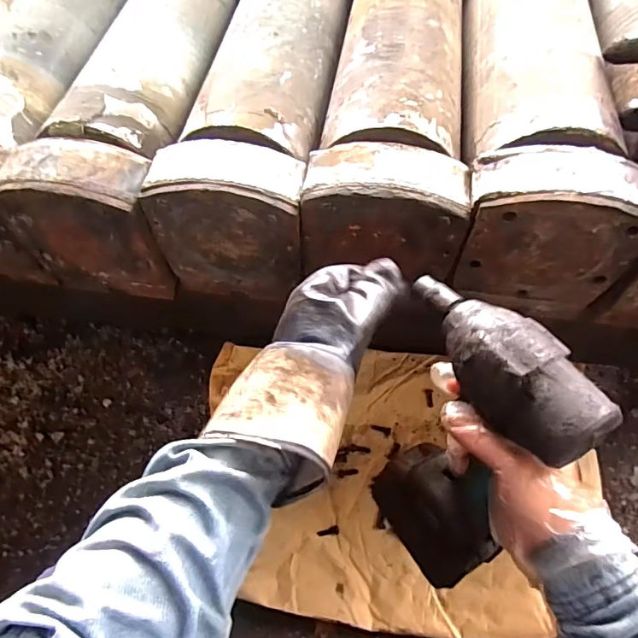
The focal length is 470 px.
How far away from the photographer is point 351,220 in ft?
1.507

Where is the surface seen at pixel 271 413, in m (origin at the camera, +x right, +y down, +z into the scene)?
(-0.032, 0.063, 0.313)

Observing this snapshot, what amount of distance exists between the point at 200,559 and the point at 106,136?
43.0 centimetres

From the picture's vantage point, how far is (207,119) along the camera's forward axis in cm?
49.1

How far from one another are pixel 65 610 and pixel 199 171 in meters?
0.367

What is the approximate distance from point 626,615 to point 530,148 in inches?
14.79

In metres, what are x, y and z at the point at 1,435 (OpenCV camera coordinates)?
(-0.566, 0.207, 0.832)

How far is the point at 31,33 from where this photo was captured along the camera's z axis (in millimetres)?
612

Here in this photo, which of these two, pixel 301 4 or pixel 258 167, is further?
pixel 301 4

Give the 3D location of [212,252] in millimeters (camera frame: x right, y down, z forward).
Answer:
(-117, -73, 515)

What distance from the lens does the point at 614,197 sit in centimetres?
41.4

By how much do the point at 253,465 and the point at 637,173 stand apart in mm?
430

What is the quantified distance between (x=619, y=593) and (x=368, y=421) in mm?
544

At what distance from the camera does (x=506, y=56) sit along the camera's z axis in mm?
537

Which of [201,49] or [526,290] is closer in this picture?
[526,290]

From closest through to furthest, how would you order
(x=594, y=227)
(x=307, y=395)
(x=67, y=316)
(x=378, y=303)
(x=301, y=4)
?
(x=307, y=395) → (x=378, y=303) → (x=594, y=227) → (x=301, y=4) → (x=67, y=316)

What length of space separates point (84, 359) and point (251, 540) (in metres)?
0.732

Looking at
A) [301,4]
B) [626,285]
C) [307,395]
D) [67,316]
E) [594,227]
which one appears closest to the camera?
[307,395]

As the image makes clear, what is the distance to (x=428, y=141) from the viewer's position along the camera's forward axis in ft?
1.533

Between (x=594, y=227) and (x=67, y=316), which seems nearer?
(x=594, y=227)

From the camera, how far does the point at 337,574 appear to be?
2.319 ft

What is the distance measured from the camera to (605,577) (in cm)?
30.0

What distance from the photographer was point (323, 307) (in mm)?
363
